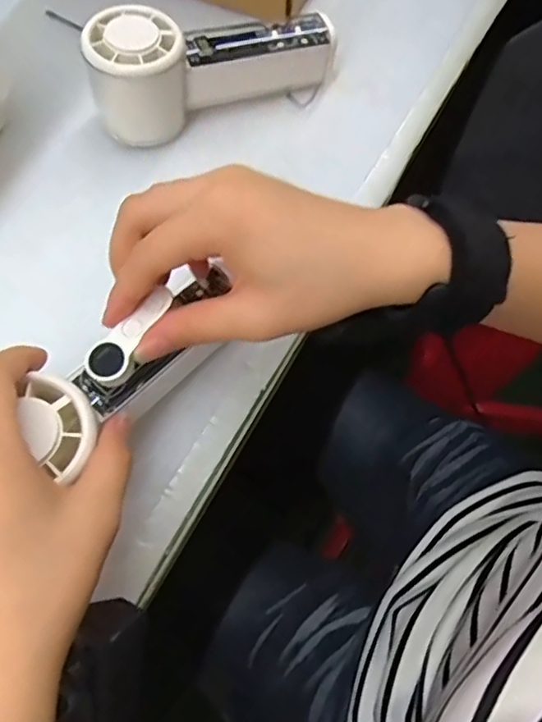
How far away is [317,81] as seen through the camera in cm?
38.1

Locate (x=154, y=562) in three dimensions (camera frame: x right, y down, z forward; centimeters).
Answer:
(-5.6, 9.7, 27.3)

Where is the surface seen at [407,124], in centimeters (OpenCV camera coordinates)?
(9.0, -15.7, 37.8)

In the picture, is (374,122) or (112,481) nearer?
(112,481)

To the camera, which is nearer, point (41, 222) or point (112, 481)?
point (112, 481)

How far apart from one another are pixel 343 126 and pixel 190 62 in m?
0.106

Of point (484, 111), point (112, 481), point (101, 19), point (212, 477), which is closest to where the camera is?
point (112, 481)

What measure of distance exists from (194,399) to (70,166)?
0.172 meters

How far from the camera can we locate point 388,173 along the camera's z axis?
357 millimetres

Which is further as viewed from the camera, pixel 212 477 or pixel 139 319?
pixel 212 477

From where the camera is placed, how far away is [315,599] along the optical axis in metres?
0.475

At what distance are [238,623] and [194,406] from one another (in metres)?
0.250

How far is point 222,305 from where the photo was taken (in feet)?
0.759

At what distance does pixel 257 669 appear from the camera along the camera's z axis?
438 millimetres

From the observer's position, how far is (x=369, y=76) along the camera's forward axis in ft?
1.305

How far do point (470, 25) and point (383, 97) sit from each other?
0.311 ft

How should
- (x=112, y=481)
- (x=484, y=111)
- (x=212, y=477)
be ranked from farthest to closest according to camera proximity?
(x=484, y=111)
(x=212, y=477)
(x=112, y=481)

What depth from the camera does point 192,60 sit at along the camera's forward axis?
34.4 cm

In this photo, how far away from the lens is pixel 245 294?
0.733 ft

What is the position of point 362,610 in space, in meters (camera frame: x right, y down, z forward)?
(0.073, 0.200, 0.459)

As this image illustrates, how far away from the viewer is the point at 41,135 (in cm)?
35.0

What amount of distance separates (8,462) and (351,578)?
38.2cm

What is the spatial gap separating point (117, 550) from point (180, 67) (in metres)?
0.271
